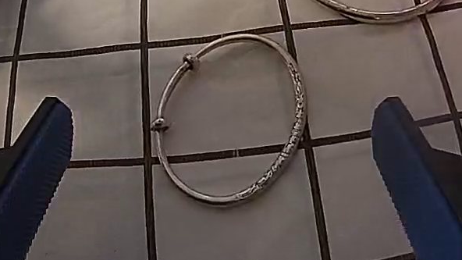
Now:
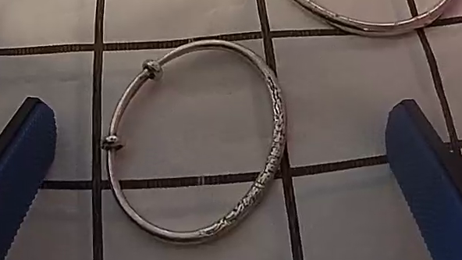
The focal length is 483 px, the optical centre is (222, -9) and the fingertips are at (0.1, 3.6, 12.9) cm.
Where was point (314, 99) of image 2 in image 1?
[330, 80]
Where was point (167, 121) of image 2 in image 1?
[206, 104]
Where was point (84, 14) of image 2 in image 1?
[130, 18]
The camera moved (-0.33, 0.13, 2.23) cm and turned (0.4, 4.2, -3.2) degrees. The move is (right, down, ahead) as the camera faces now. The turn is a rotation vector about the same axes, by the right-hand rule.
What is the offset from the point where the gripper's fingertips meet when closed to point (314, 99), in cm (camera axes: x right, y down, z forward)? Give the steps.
In image 1: (330, 80)
Lens distortion: small
With the camera's turn undone = (330, 80) rotated by (-0.4, -4.2, 3.2) degrees = (288, 87)
Disparity in x = 288 - 314 = -26 px
Pixels from centre = 288 - 222 = 66 px
Depth = (focal length * move right - pixels from centre * move ahead) / disparity = (483 * (-0.33) - 66 * 2.23) / (-26) = (-159.39 - 147.18) / (-26) = -306.57 / (-26) = 11.8 cm
Right of the camera = (x - centre x) * depth / focal length = (314 - 222) * 11.8 / 483 = 2.2 cm
Down from the camera = (y - centre y) * depth / focal length = (99 - (-9)) * 11.8 / 483 = 2.6 cm
From the fingertips = (right, down, depth) - fingertips = (2.2, 2.6, 11.8) - (0.1, 3.6, 12.9) = (2.1, -1.0, -1.1) cm
If I closed now, would that point be between the fingertips? maybe
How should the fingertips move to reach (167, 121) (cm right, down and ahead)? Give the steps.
In image 1: (206, 104)
Lens distortion: small
With the camera's turn undone = (206, 104) rotated by (-0.4, -4.2, 3.2) degrees = (164, 106)
Disparity in y = 106 - 121 = -15 px
Pixels from centre = 106 - (-9) = 115 px
Depth = (focal length * move down - pixels from centre * move ahead) / disparity = (483 * 0.13 - 115 * 2.23) / (-15) = (62.79 - 256.45) / (-15) = -193.66 / (-15) = 12.9 cm
Right of the camera = (x - centre x) * depth / focal length = (167 - 222) * 12.9 / 483 = -1.5 cm
Down from the camera = (y - centre y) * depth / focal length = (121 - (-9)) * 12.9 / 483 = 3.5 cm
From the fingertips = (right, down, depth) - fingertips = (-1.5, 3.5, 12.9) - (0.1, 3.6, 12.9) = (-1.6, -0.1, 0.0) cm
If I closed now, would that point be between the fingertips? yes
